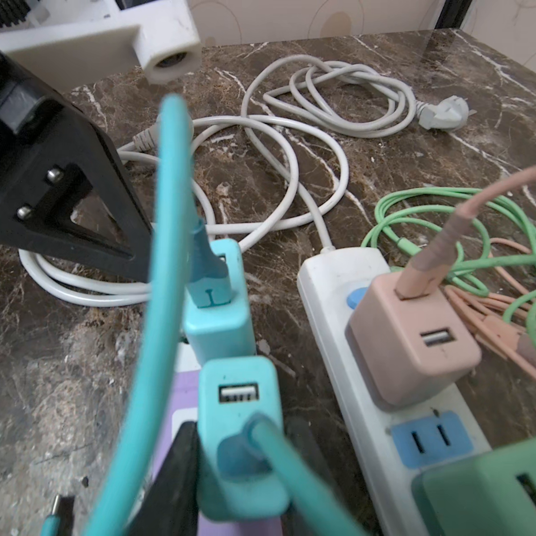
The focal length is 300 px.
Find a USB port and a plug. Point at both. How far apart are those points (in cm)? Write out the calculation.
USB port: pixel (231, 393), depth ~ 9.1 cm
Plug: pixel (415, 345), depth ~ 10.5 cm
Gap in the image plane ~ 6.5 cm
Depth gap = 10.5 - 9.1 = 1.4 cm
Total distance = sqrt(gap in the image plane**2 + depth gap**2) = sqrt(6.5**2 + 1.4**2) = 6.6 cm
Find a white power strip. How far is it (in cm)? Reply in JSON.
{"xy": [338, 272], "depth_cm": 17.9}
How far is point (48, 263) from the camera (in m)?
0.21
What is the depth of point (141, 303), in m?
0.20
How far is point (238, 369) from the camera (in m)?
0.09
